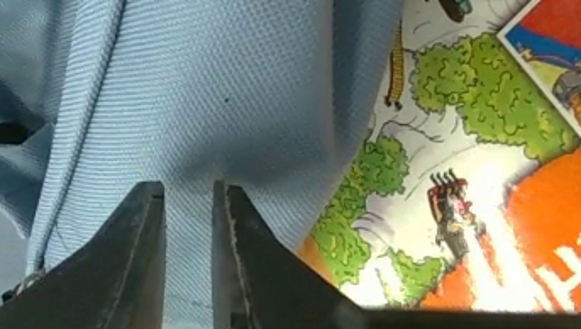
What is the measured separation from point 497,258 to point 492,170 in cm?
2.1

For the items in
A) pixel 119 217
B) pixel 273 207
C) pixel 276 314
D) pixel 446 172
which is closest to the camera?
pixel 276 314

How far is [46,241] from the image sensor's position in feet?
0.60

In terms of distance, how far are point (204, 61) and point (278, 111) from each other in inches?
0.64

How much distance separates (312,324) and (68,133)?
0.09m

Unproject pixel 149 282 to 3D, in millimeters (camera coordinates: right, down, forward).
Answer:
(-23, 19, 119)

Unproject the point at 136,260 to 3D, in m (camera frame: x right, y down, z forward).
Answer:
(-0.022, 0.014, 0.102)

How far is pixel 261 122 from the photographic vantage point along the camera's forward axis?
132 mm

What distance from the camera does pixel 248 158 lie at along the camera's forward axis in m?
0.14

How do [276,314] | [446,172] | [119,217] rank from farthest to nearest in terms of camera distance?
[446,172] > [119,217] > [276,314]

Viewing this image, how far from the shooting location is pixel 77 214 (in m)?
0.17

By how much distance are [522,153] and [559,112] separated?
13 millimetres

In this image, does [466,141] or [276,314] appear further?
[466,141]

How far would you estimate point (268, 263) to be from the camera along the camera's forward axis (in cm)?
10.1

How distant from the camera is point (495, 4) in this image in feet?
0.52

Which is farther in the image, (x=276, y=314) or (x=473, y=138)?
(x=473, y=138)

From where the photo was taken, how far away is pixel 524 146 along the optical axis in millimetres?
163

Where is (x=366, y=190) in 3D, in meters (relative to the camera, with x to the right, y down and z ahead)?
(0.019, 0.007, 0.197)

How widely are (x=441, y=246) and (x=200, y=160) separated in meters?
0.07

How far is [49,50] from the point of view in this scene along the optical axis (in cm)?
17.4

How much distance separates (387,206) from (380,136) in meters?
0.02

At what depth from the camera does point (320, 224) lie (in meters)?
0.21
